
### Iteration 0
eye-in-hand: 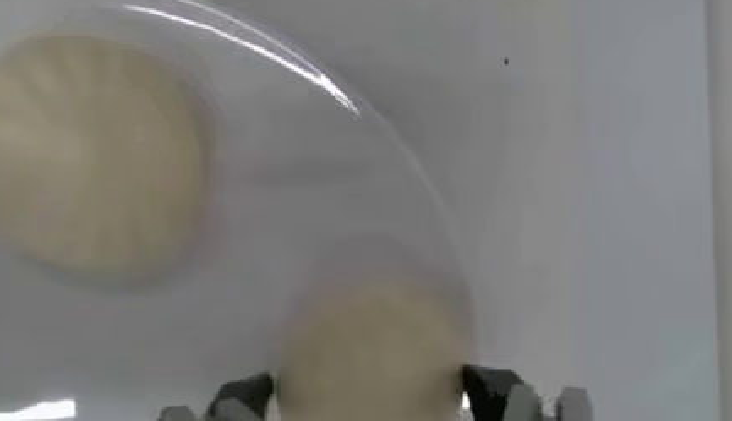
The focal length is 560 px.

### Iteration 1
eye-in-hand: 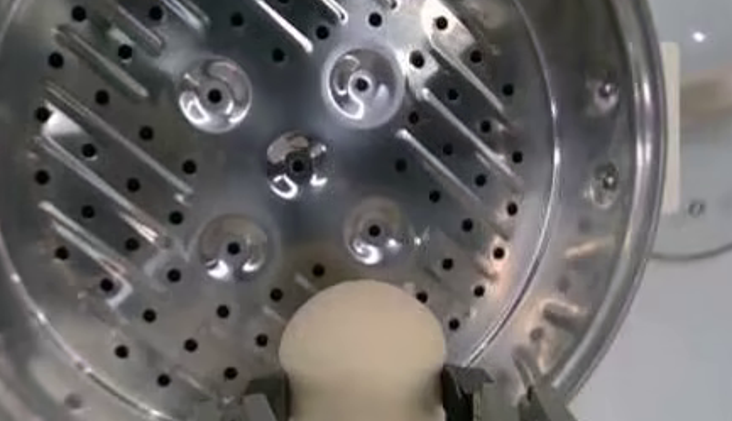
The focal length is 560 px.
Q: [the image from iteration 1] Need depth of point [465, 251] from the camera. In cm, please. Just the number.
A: 29.2
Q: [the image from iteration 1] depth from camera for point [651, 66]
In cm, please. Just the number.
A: 23.8
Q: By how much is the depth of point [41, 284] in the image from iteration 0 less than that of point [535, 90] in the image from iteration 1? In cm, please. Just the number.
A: 6.5
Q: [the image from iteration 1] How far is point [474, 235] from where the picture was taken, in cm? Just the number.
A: 29.2
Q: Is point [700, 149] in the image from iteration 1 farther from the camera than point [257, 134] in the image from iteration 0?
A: yes
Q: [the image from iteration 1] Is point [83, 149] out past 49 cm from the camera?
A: no
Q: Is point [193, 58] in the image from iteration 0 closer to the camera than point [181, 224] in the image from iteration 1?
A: yes
